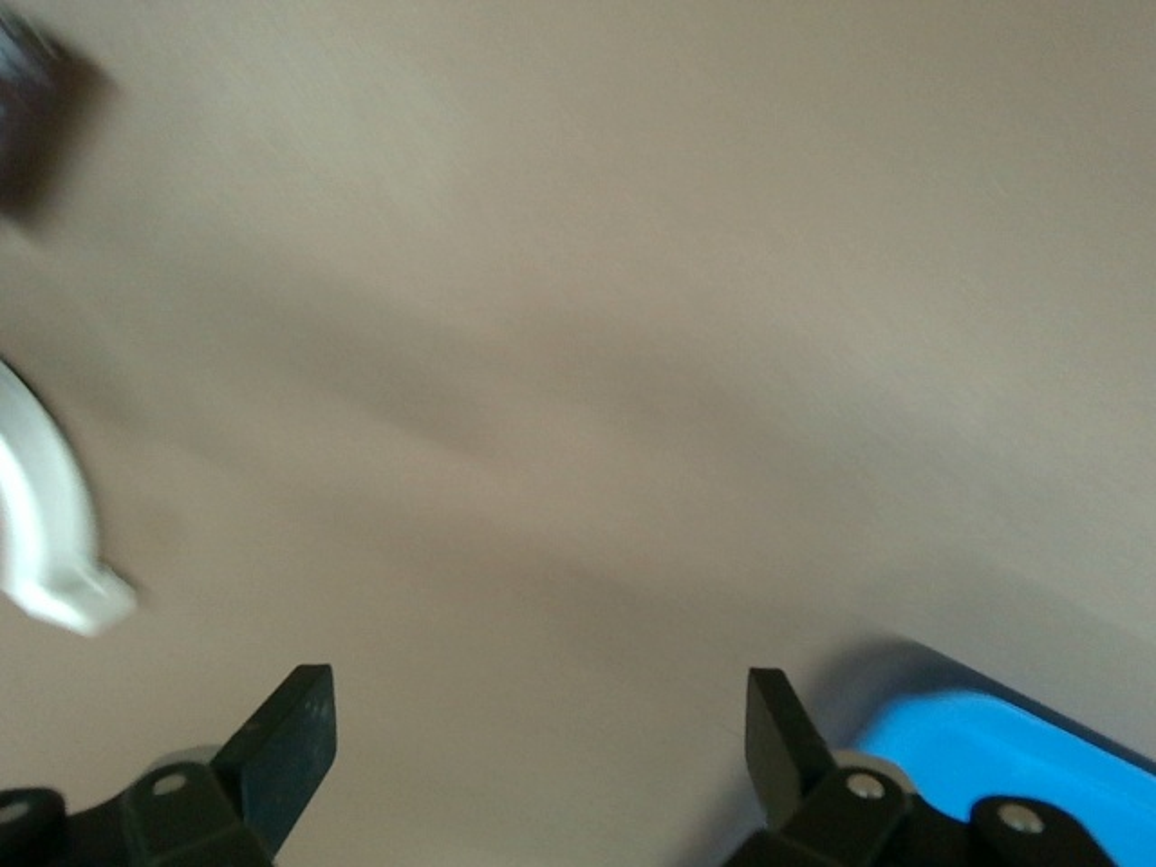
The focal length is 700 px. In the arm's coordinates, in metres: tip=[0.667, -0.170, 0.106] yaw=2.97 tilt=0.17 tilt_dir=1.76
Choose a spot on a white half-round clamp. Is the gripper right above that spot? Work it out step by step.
White half-round clamp: pixel (55, 577)
Going straight down, the gripper lands at: (539, 531)
Gap right in the picture ≈ -0.171 m
Gap up in the picture ≈ -0.003 m
Picture right, in the arm's axes = (cos(yaw), sin(yaw)) = (cos(2.97), sin(2.97)) = (-0.985, 0.171)
Picture up, in the arm's axes = (-sin(yaw), cos(yaw)) = (-0.171, -0.985)
Move = gap right × picture right + gap up × picture up = -0.171 × (-0.985, 0.171) + (-0.003) × (-0.171, -0.985) = (0.169, -0.026) m
Target = tip + move = (0.667, -0.170) + (0.169, -0.026) = (0.836, -0.196) m
Length of the move = √(0.169² + (-0.026)²) = 0.171 m
Lined up (within 0.02 m)? 0.171 ≥ 0.02, so no
